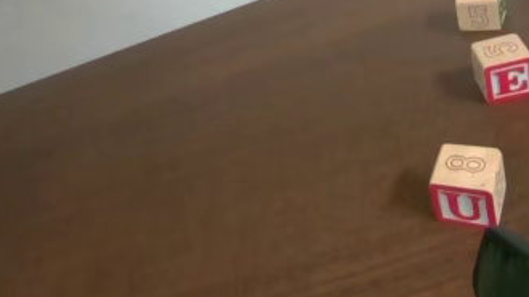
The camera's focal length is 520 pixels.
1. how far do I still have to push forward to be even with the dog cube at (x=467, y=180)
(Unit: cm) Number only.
14.1
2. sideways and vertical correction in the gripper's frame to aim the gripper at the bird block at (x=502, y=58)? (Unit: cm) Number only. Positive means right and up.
[+17.6, -6.3]
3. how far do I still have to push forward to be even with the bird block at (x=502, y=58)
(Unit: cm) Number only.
22.9
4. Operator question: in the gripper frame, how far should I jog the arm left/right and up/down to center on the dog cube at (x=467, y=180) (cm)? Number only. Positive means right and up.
[+12.3, -9.1]
